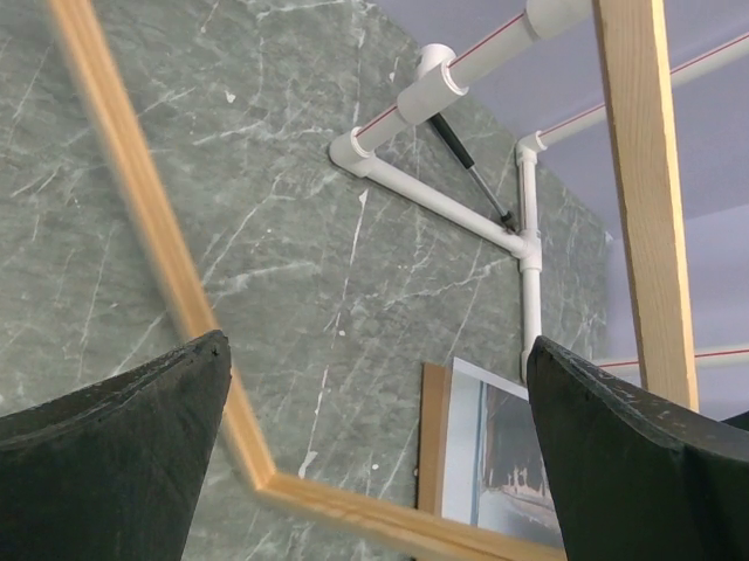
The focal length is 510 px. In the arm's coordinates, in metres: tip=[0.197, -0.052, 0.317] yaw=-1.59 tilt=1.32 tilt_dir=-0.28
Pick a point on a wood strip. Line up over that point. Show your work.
Wood strip: at (632, 53)
Going straight down, the gripper lands at: (89, 402)
Error right in the picture ≈ 0.043 m
Error up in the picture ≈ 0.091 m
Picture right, in the arm's axes = (cos(yaw), sin(yaw)) = (cos(-1.59), sin(-1.59)) = (-0.019, -1.000)
Picture up, in the arm's axes = (-sin(yaw), cos(yaw)) = (1.000, -0.019)
Move = error right × picture right + error up × picture up = 0.043 × (-0.019, -1.000) + 0.091 × (1.000, -0.019) = (0.090, -0.045) m
New position = tip + move = (0.197, -0.052) + (0.090, -0.045) = (0.287, -0.097) m
Distance to move = √(0.090² + (-0.045)²) = 0.101 m
Lined up to begin with (within 0.02 m)? 0.101 ≥ 0.02, so no
